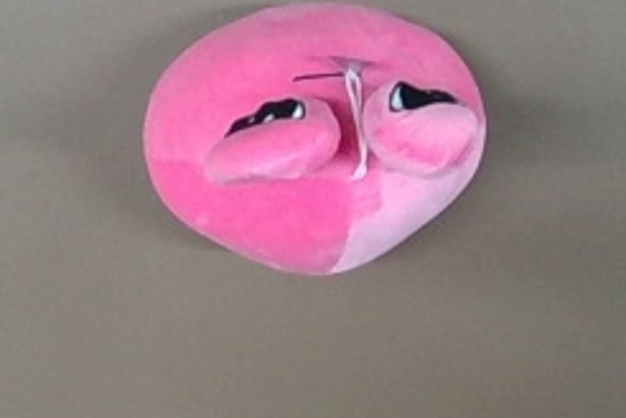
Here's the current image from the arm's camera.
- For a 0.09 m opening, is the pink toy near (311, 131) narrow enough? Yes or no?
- No.
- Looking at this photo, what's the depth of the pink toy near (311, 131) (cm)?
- 43.9 cm.
